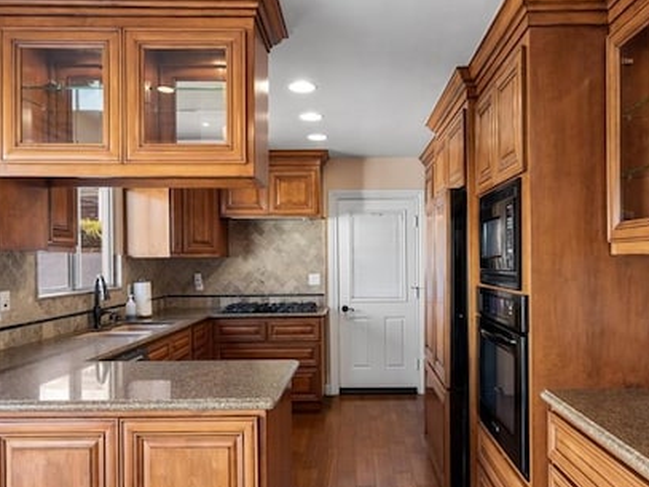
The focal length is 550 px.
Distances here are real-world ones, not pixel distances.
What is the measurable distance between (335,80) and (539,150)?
1.47m

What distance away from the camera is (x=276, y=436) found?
6.74ft

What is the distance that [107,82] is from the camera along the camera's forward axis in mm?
2160

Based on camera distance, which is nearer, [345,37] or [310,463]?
[345,37]

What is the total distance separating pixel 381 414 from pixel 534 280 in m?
3.16

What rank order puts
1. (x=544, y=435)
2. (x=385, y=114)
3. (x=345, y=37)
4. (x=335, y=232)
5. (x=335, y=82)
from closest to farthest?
(x=544, y=435) → (x=345, y=37) → (x=335, y=82) → (x=385, y=114) → (x=335, y=232)

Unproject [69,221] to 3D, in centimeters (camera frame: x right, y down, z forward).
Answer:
(-127, -11, 283)

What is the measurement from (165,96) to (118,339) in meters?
1.62

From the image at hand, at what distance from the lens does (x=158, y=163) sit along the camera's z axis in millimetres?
2149

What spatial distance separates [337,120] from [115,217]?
192cm

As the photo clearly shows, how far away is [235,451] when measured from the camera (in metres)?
1.80

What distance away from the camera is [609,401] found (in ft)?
5.96

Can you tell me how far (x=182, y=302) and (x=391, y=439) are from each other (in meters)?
2.54

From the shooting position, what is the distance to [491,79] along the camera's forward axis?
8.53 ft

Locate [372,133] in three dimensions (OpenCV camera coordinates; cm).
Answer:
(40, -90, 454)

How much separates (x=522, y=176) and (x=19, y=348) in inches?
104

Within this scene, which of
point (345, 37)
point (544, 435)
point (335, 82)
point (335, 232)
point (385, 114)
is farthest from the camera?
point (335, 232)

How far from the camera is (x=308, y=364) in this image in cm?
501

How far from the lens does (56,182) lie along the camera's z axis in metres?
2.47

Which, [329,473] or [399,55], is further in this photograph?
[329,473]

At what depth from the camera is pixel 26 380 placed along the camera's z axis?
216cm

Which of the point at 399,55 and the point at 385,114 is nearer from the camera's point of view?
the point at 399,55

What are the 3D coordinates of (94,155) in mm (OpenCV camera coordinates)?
(-872, -332, 2154)
